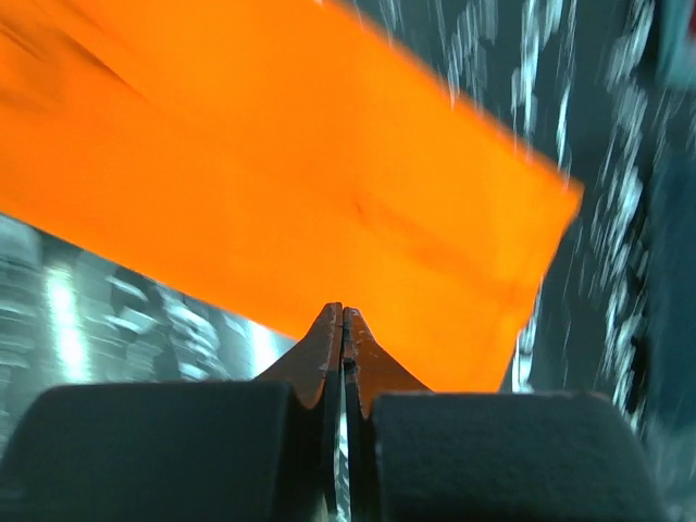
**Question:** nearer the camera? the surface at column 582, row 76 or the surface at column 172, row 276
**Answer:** The surface at column 172, row 276

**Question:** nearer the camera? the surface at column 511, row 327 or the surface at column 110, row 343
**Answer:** The surface at column 110, row 343

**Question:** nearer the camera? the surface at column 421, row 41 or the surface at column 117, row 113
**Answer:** The surface at column 117, row 113

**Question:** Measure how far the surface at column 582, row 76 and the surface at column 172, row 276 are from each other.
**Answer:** 15.4 in

